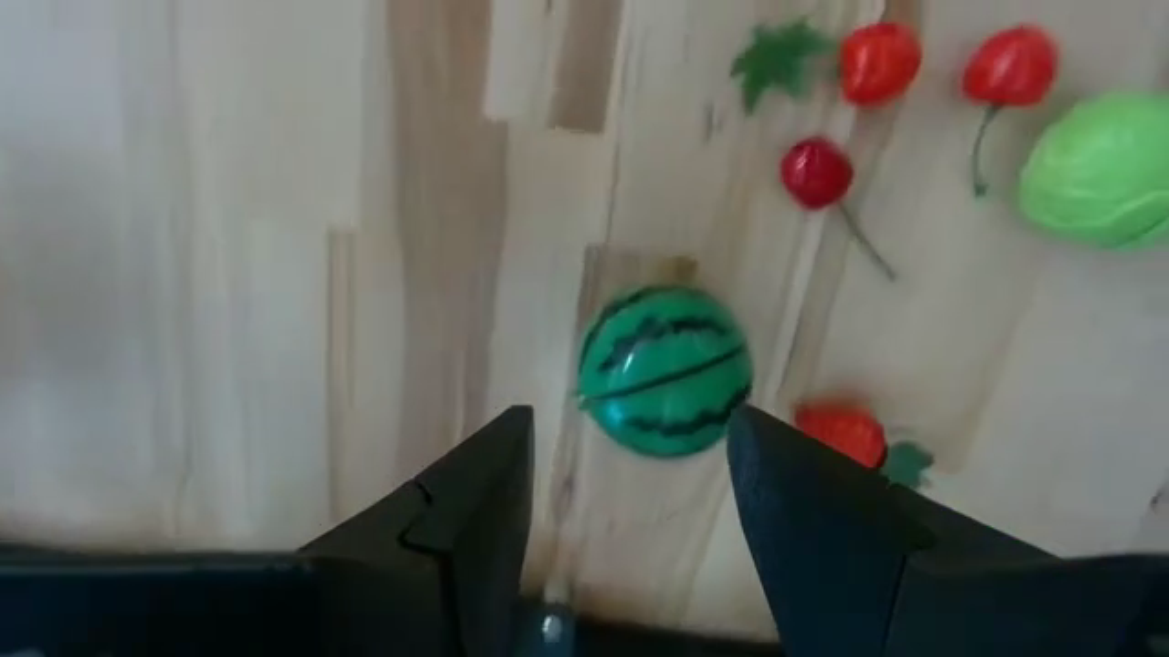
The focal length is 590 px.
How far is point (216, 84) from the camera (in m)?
0.216
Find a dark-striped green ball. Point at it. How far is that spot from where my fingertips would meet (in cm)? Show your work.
Where the fingertips would meet: at (644, 437), depth ≈ 11.0 cm
Dark-striped green ball: at (665, 371), depth ≈ 19.2 cm
Forward = object depth − fingertip depth = 19.2 − 11.0 = 8.2 cm
Right of the fingertips ≈ 1.5 cm
Down from the fingertips ≈ -0.7 cm
Distance = √(forward² + right² + down²) = √(8.2² + 1.5² + (-0.7)²) = 8.4 cm
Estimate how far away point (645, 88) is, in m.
0.214
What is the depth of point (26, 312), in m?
0.245
